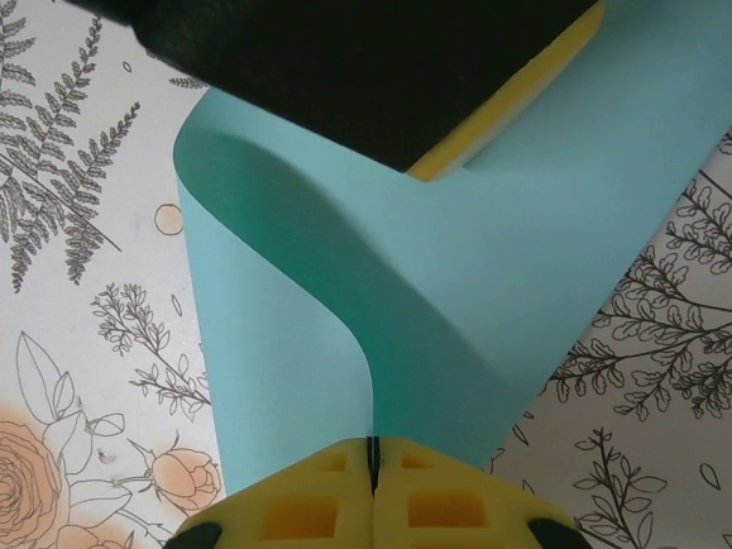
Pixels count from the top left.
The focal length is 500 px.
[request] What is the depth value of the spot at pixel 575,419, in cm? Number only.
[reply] 10.4
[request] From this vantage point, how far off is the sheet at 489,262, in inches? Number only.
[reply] 4.2
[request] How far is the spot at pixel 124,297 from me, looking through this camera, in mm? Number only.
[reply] 127
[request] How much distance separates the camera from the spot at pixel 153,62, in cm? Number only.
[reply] 12.4
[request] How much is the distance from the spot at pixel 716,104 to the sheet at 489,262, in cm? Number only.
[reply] 5.3
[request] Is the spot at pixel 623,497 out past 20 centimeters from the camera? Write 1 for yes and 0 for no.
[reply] 0
